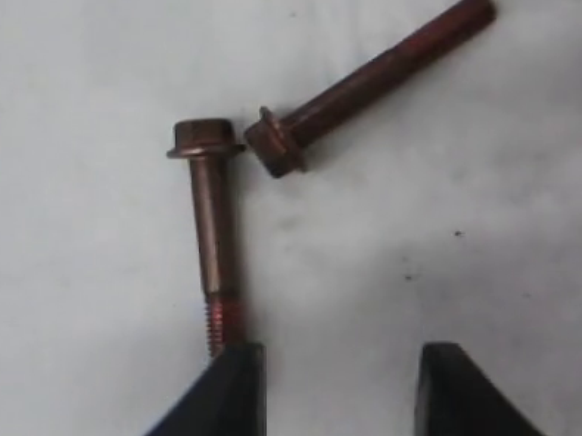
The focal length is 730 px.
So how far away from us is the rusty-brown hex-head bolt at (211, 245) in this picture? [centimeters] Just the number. 18.8
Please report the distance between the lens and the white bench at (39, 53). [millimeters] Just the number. 208
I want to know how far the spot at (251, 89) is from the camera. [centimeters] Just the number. 19.9
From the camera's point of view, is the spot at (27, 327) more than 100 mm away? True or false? True
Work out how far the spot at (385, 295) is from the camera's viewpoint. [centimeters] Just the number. 19.2
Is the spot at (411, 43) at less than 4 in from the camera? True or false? False
